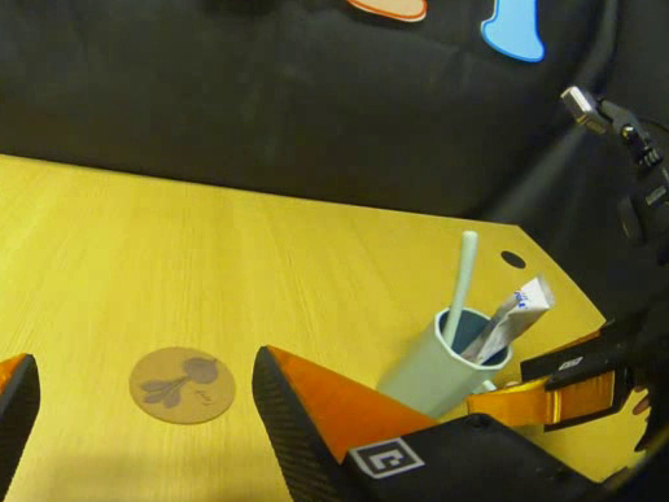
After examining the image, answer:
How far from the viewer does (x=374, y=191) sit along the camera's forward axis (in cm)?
70.6

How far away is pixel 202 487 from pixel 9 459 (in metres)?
0.19

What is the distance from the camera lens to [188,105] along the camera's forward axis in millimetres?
508

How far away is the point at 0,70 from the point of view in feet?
1.21

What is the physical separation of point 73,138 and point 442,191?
636 mm

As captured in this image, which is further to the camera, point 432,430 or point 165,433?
point 165,433

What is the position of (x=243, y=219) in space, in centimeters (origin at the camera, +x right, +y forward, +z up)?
(-12.5, 55.8, 4.8)

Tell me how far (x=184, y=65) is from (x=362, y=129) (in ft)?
0.94

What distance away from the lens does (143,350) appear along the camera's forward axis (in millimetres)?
315

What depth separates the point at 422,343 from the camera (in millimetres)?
329

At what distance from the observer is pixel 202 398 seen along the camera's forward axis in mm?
299

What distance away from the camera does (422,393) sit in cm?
31.4

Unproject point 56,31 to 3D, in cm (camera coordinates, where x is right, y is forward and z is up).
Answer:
(-33.0, 36.6, 31.9)

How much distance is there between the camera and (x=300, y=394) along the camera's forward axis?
5.00 inches

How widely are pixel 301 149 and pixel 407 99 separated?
194 millimetres

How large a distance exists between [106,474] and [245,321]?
21.3 centimetres

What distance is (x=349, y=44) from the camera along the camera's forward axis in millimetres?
521

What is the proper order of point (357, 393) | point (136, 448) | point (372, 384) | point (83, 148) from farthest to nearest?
point (83, 148)
point (372, 384)
point (136, 448)
point (357, 393)

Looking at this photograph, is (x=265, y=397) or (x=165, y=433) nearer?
(x=265, y=397)

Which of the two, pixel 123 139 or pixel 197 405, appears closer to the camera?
pixel 197 405

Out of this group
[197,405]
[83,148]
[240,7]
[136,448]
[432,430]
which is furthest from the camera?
[83,148]

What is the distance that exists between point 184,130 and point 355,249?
31.0 cm

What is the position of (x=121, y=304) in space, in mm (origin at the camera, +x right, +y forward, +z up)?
(-192, 346, -62)
